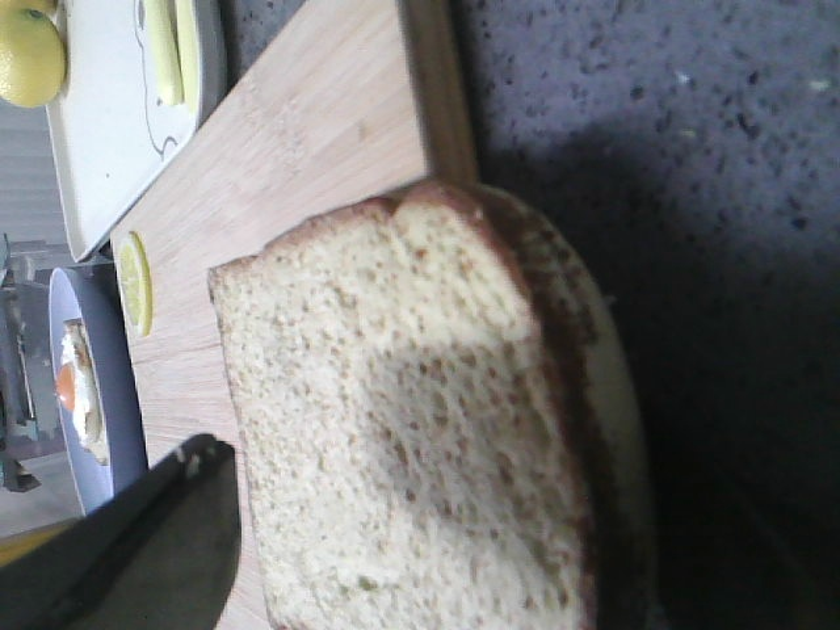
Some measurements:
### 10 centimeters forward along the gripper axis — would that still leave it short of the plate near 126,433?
Yes

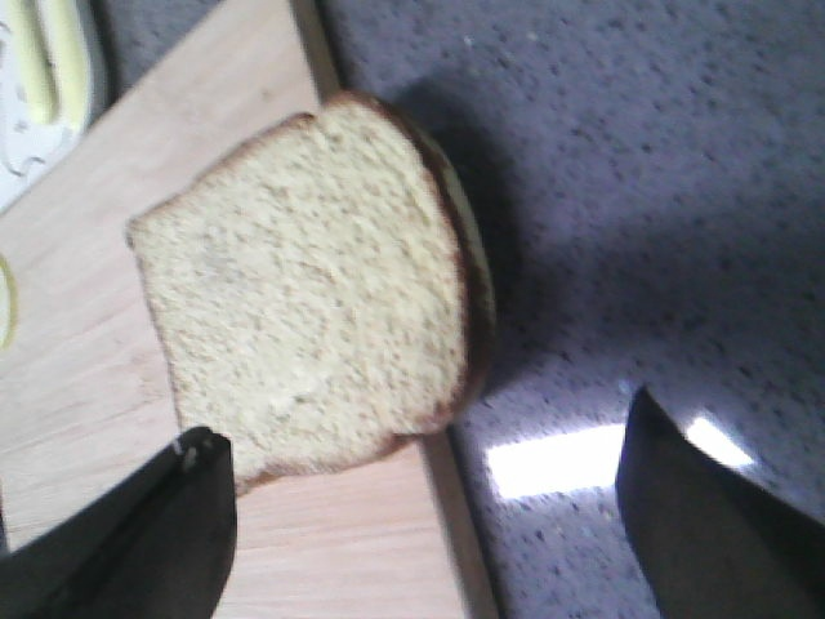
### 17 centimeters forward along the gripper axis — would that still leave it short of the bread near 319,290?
No

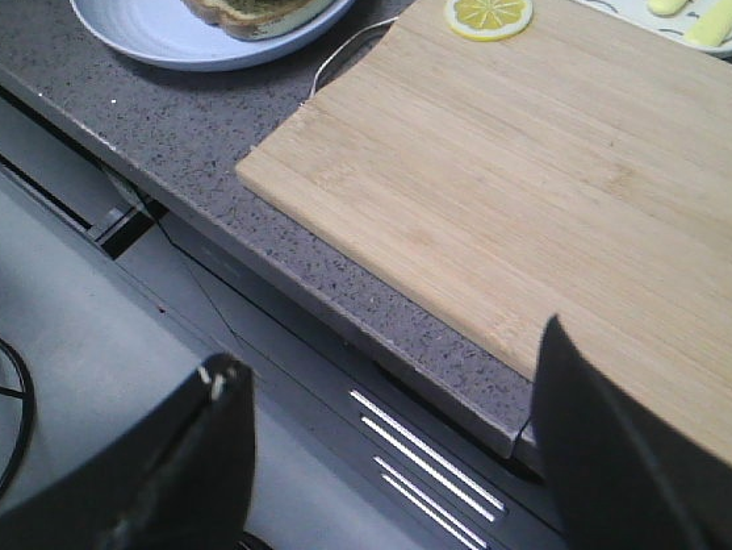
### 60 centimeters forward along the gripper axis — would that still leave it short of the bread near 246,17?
No

